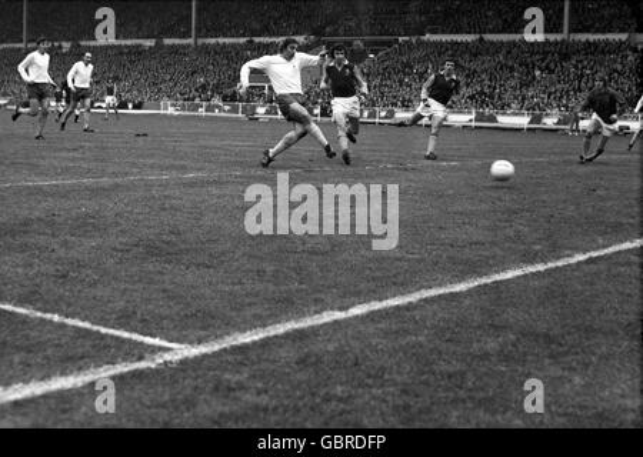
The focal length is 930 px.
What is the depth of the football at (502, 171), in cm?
1216.4
